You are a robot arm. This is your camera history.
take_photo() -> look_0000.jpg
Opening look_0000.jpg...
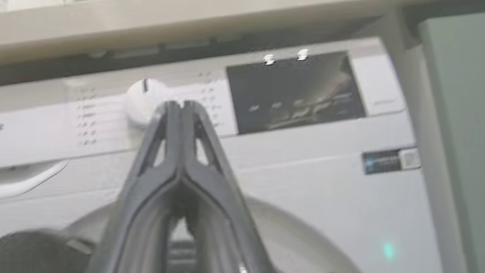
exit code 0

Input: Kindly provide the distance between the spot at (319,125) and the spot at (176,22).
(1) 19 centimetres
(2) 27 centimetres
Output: (1)
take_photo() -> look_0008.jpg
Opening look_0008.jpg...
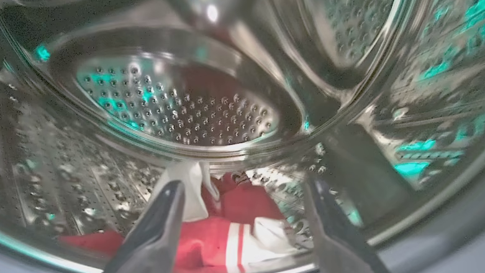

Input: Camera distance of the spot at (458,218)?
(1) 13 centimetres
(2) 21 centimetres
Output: (1)
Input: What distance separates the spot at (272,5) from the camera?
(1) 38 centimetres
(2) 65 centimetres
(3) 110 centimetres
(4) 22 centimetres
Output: (1)
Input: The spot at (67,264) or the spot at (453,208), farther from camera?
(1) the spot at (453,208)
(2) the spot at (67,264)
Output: (2)
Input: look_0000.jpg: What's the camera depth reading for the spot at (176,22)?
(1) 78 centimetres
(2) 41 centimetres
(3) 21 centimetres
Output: (2)
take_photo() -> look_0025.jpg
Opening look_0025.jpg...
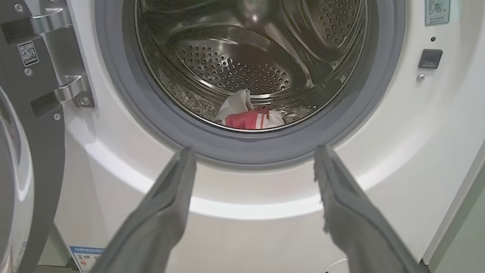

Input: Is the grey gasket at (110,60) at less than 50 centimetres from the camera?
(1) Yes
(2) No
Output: (1)
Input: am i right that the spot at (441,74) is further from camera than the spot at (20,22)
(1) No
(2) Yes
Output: (2)
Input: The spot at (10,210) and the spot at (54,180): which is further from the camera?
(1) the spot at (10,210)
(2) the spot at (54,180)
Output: (2)
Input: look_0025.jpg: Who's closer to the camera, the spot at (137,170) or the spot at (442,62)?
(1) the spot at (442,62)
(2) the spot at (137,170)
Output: (1)
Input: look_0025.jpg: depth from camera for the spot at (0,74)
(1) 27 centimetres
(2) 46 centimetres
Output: (1)
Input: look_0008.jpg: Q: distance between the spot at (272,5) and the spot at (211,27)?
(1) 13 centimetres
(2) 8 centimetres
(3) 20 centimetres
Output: (2)
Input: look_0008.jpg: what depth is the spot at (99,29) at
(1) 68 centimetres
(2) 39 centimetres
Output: (2)
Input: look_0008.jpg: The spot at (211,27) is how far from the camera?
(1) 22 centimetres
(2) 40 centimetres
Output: (2)
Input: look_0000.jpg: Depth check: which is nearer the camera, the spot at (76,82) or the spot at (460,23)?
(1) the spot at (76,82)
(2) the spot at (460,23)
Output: (1)
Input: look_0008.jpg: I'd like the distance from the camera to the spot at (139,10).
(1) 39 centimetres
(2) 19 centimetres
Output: (1)
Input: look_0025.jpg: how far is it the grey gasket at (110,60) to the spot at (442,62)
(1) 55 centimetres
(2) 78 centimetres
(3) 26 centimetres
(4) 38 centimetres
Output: (4)
